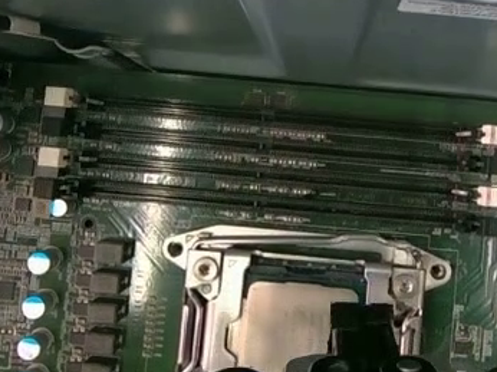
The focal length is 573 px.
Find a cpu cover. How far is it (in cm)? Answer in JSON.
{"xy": [302, 262], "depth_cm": 19.9}
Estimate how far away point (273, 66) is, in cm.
18.2
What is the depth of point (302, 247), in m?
0.201
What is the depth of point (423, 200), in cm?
20.3
